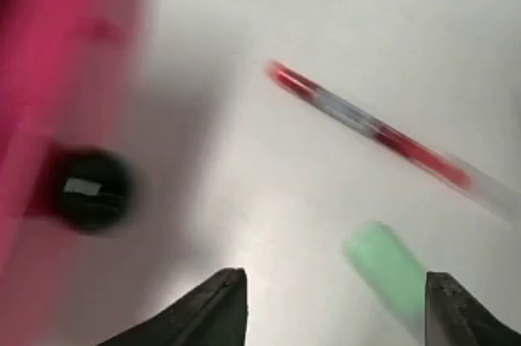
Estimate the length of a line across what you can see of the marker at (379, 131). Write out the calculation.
Physical span ≈ 14.4 cm
Edge pixels: (266, 70), (512, 204)
Span in pixels = √((512 − 266)² + (204 − 70)²) = 280 px
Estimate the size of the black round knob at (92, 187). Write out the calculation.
Physical span ≈ 2.8 cm
Edge pixels: (92, 149), (92, 233)
Span in pixels = 233 − 149 = 84 px
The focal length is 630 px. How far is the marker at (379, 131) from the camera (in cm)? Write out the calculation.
Depth = focal length × physical span ÷ span in pixels = 630 × 14.4 ÷ 280 = 32.4 cm
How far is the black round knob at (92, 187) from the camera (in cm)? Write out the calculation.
Depth = focal length × physical span ÷ span in pixels = 630 × 2.8 ÷ 84 = 21.0 cm
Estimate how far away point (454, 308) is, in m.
0.115
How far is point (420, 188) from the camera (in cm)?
31.9
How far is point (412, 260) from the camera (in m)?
0.311
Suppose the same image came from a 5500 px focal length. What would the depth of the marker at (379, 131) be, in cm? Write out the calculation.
Depth = focal length × physical span ÷ span in pixels = 5500 × 14.4 ÷ 280 = 282.9 cm
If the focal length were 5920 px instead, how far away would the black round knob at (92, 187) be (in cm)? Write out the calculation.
Depth = focal length × physical span ÷ span in pixels = 5920 × 2.8 ÷ 84 = 197.3 cm
